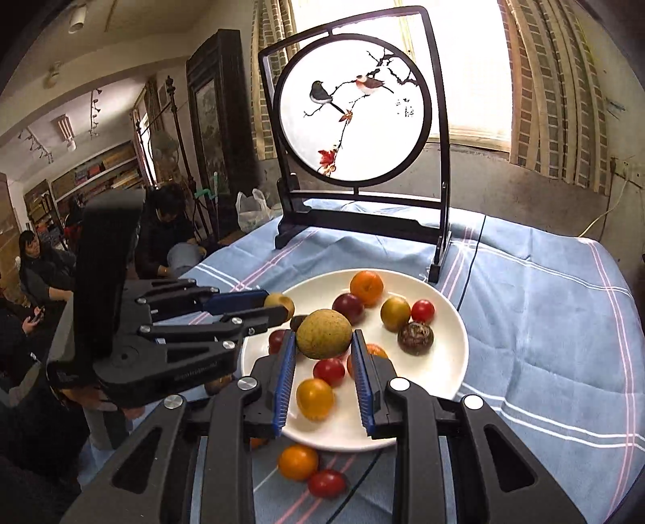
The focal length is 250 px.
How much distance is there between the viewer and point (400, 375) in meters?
0.241

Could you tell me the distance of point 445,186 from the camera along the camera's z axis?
33.4 cm

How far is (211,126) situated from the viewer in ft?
4.540

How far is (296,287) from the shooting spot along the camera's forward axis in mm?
356

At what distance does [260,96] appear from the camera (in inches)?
38.36

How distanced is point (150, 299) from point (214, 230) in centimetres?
194.3

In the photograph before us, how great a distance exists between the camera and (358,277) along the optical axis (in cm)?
32.9

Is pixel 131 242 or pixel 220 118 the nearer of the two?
pixel 131 242

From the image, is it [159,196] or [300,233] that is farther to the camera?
[159,196]

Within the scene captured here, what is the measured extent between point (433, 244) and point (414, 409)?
39.9cm

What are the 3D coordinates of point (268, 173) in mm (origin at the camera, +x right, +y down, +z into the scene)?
(-383, -697, 1587)

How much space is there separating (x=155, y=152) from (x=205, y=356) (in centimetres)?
258.2

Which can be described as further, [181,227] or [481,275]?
[181,227]

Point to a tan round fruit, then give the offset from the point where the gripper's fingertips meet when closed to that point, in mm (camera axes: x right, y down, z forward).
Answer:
[323, 333], offset (-1, -9, -16)

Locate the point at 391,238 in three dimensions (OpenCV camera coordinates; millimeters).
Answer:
(140, -76, 503)

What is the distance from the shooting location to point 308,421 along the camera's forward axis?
21.1cm

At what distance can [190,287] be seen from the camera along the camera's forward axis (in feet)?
0.627

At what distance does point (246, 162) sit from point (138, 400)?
168.5cm
